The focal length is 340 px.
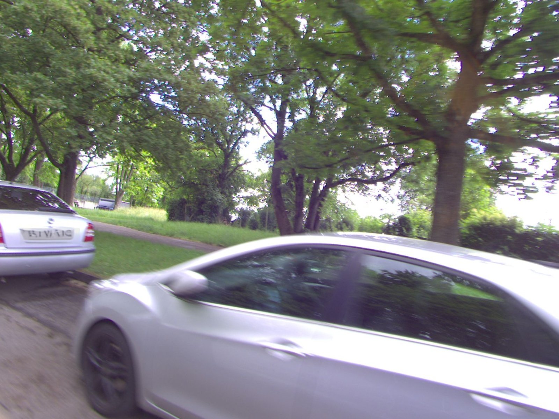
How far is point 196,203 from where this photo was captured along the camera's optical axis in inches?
1054

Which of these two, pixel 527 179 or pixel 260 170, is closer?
pixel 527 179

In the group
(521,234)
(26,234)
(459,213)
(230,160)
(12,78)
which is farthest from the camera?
(230,160)

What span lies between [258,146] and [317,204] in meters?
10.7

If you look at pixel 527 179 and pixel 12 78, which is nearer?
pixel 527 179

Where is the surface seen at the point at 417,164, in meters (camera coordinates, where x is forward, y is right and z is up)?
(12.48, 5.04, 1.56)

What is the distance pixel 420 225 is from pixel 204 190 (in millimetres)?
15643

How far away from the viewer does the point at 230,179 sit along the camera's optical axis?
27.2m

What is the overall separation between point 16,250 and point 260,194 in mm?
38498

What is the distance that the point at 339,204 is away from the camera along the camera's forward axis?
24.1 meters

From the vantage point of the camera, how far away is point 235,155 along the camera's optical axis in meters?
27.3

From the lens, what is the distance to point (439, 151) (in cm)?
547

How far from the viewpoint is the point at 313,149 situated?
27.3 feet

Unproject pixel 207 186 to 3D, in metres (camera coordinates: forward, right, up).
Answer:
(26.69, -5.53, 1.67)

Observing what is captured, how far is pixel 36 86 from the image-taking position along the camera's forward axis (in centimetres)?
768

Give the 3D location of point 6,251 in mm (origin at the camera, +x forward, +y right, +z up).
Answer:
(4336, -3339, -501)

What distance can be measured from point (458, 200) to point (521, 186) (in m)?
1.65

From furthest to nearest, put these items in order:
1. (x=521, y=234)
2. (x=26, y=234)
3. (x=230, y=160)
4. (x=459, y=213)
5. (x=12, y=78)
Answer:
(x=230, y=160) > (x=521, y=234) > (x=12, y=78) > (x=459, y=213) > (x=26, y=234)

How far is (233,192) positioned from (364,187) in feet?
48.3

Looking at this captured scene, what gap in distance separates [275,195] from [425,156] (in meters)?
7.68

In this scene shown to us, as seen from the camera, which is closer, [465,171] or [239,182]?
[465,171]

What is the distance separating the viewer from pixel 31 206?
17.5 feet

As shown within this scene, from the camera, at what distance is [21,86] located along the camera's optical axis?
7.44 meters
